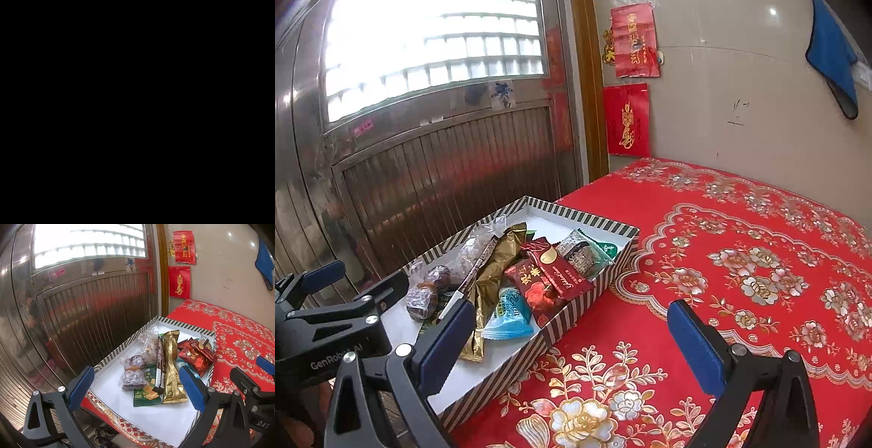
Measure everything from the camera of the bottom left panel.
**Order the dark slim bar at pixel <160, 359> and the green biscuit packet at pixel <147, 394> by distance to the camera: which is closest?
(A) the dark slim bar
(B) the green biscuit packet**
(B)

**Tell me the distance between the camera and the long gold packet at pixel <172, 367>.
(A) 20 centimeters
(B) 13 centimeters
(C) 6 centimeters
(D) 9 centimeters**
(A)

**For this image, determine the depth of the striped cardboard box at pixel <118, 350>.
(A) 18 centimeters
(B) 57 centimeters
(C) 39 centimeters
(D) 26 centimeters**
(D)

